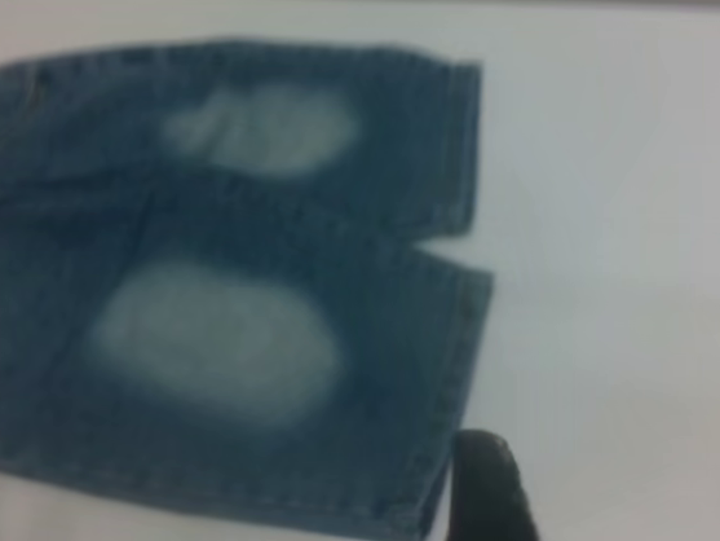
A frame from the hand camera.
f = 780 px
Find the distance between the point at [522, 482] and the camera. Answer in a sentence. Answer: The depth is 10.6 cm.
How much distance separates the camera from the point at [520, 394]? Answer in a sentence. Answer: It's about 47.9 cm away.
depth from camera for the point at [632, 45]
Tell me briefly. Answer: 64.7 cm, roughly.
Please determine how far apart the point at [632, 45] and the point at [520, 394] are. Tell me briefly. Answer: About 33.0 cm.
